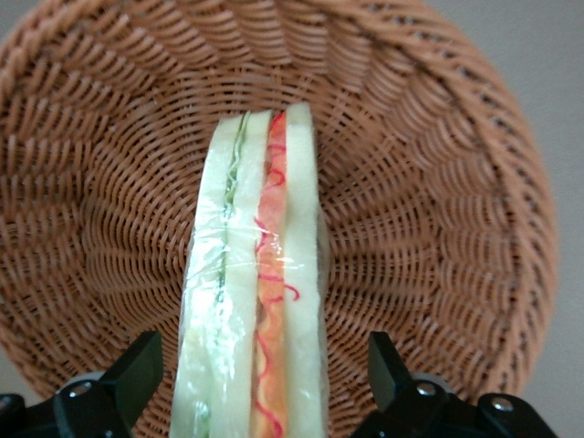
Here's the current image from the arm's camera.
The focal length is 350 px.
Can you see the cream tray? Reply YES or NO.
NO
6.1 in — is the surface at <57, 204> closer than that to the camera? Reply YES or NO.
NO
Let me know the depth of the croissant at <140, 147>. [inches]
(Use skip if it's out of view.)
skip
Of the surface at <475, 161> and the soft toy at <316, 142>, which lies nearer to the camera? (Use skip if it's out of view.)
skip
